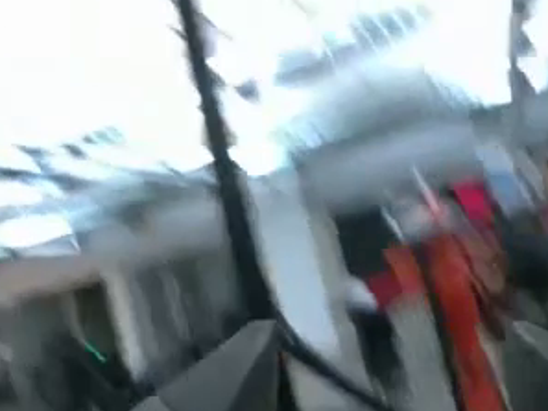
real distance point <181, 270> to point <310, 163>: 1.1 m
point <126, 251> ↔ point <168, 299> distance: 0.4 m
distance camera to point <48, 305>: 3.9 m
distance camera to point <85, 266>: 3.9 m
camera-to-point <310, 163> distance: 3.6 m
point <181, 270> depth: 3.9 m
